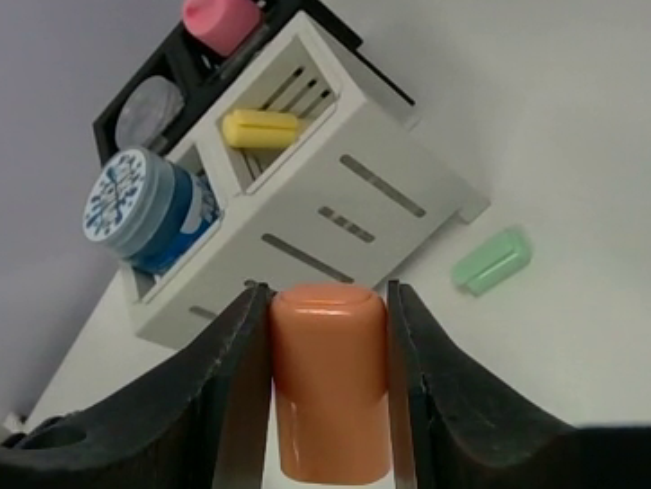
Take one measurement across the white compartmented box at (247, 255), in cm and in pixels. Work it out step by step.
Actual size ≈ 22.9 cm
Edges: (160, 343), (401, 101)
Apparent size = sqrt((401 - 160)^2 + (343 - 101)^2) = 342 px
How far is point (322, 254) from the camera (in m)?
0.414
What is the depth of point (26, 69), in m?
0.601
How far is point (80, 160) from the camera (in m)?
0.655
